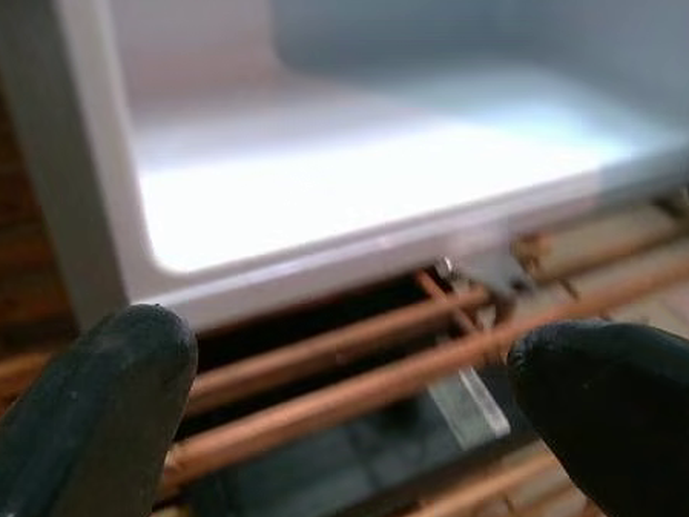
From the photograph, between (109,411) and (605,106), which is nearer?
(109,411)

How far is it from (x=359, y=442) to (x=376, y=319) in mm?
120

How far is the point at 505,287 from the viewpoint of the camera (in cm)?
32.0

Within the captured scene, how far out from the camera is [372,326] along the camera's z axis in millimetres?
293

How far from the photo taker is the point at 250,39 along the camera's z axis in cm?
39.9

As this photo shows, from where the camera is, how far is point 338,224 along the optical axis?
29.3 cm

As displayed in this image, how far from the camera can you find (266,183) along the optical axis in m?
0.31

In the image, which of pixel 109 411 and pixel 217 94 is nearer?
pixel 109 411

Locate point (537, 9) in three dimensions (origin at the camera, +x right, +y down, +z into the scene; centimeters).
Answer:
(14.2, -18.2, 46.2)

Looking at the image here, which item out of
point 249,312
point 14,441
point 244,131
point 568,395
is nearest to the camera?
point 14,441

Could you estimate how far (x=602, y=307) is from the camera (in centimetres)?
32.7

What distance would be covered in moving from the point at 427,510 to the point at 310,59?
1.005 ft

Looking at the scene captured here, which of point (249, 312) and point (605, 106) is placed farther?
point (605, 106)

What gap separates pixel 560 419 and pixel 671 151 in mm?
351

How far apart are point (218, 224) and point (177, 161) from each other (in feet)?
0.19

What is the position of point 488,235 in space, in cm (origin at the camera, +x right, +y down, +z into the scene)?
(7.4, -1.2, 32.1)

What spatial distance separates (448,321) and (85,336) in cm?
25.2

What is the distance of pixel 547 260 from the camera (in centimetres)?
34.7

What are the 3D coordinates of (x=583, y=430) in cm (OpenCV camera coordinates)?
(3.4, 2.5, 8.8)

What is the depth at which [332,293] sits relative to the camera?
0.29 metres

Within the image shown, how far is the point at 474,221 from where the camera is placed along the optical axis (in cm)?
31.5

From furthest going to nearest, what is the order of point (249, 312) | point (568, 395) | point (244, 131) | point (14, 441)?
point (244, 131) → point (249, 312) → point (568, 395) → point (14, 441)

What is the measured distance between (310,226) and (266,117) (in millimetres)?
104
